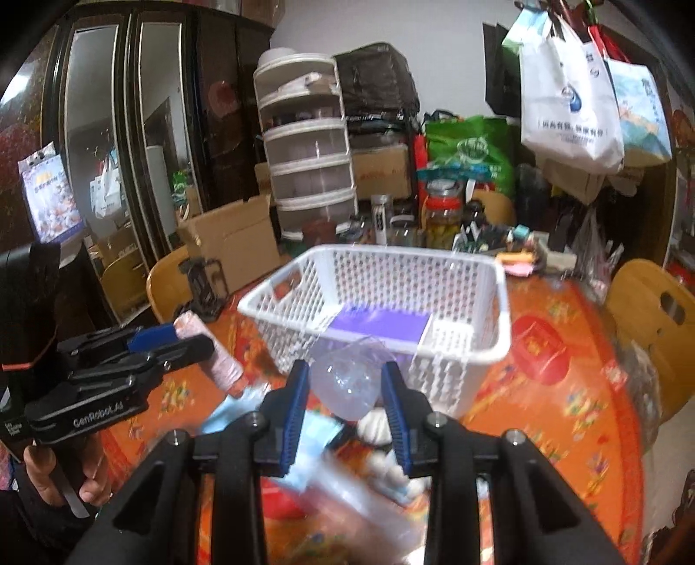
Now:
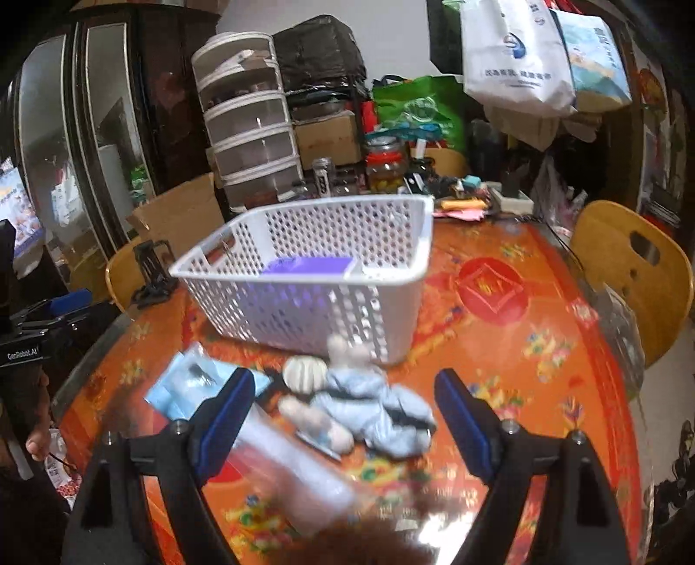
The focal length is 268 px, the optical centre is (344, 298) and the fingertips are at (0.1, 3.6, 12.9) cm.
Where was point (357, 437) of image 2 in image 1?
[427, 487]
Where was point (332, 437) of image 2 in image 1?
[408, 490]
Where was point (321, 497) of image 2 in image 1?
[390, 540]
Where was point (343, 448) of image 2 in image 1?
[415, 497]
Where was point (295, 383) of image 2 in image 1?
[369, 435]
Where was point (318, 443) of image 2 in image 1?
[393, 493]
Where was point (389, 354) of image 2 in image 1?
[456, 412]
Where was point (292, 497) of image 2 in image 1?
[362, 539]
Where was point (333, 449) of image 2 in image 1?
[406, 498]
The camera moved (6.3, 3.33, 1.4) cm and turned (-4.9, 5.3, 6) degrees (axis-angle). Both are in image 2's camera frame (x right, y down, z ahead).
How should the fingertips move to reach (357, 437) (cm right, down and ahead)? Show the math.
Match in image 1: (427, 487)
Lens distortion: too large to triangulate
Depth by eye ≈ 19.3 cm
Right of the camera ≈ 1.0 cm
Down from the camera ≈ 11.1 cm
Offset = (right, down, depth) − fingertips = (1.0, 11.1, 19.3) − (0.1, 3.6, 12.9) = (0.9, 7.5, 6.4) cm
Between the fingers? no
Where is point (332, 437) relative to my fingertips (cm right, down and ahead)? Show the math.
Match in image 1: (408, 490)
Lens distortion: too large to triangulate
Depth by eye ≈ 18.2 cm
Right of the camera ≈ -0.9 cm
Down from the camera ≈ 10.5 cm
Offset = (right, down, depth) − fingertips = (-0.9, 10.5, 18.2) − (0.1, 3.6, 12.9) = (-1.0, 6.9, 5.3) cm
Between the fingers? no
